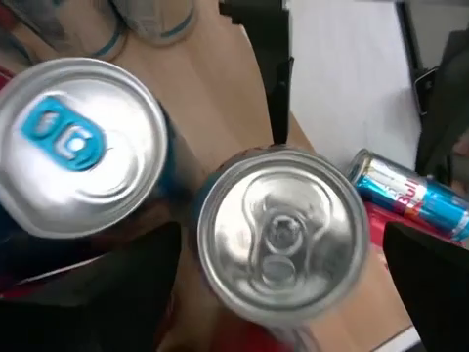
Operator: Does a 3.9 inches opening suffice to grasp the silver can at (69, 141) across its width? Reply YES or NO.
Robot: YES
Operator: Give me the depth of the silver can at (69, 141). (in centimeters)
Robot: 9.0 centimeters
